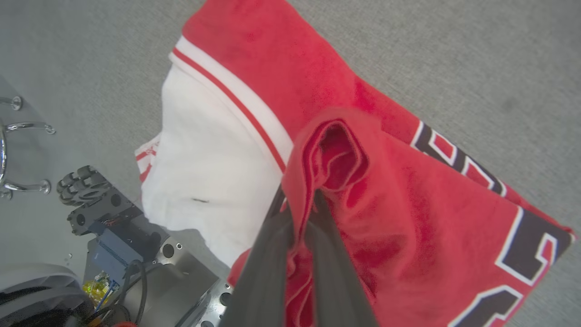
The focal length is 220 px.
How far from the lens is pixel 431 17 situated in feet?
0.420

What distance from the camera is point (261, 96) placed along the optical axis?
5.65 inches

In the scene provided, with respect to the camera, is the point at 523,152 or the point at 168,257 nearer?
the point at 523,152

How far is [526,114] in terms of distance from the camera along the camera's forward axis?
122 mm

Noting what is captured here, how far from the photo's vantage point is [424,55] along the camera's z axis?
130 millimetres

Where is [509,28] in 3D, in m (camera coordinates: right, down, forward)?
(0.126, -0.077, 0.121)

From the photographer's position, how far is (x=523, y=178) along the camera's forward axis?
125 millimetres

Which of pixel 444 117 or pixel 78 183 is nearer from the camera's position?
pixel 444 117

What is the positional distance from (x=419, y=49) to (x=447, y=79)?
2.4cm

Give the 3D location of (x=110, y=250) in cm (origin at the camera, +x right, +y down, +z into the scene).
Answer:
(-33.8, 16.6, 40.8)

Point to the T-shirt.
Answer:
[408, 204]

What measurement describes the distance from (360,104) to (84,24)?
9.12 inches

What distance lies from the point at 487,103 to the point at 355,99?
0.074 m

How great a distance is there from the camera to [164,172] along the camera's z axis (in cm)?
16.4

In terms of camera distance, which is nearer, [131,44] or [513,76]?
[513,76]

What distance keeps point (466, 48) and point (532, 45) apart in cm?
3.7

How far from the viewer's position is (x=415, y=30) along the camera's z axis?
0.130 m

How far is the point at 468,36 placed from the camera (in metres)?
0.125
